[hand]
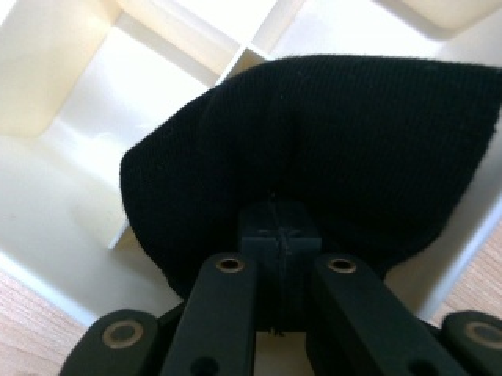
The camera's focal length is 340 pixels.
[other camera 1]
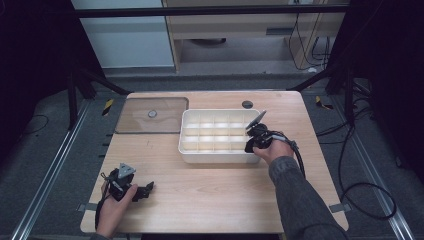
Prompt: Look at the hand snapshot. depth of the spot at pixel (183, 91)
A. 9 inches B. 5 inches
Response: B. 5 inches

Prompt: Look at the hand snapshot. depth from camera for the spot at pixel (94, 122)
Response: 5 inches

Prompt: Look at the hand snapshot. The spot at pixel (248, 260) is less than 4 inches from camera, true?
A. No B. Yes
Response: B. Yes

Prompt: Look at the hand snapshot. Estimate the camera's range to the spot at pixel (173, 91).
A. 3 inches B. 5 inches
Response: B. 5 inches

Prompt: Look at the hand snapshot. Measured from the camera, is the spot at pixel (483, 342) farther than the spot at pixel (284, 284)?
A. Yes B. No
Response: B. No

